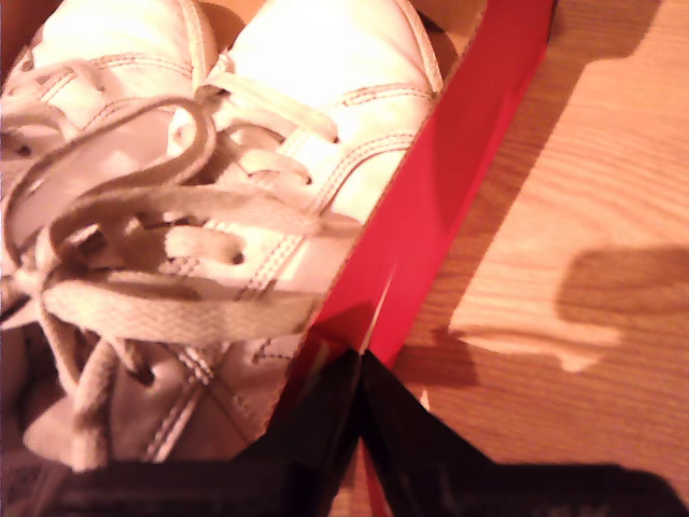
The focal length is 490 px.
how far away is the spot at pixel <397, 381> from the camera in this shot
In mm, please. 109
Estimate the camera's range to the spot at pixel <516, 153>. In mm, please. 219
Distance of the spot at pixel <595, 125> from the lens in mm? 213
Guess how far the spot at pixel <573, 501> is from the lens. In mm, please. 52
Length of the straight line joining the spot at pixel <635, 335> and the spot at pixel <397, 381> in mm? 128
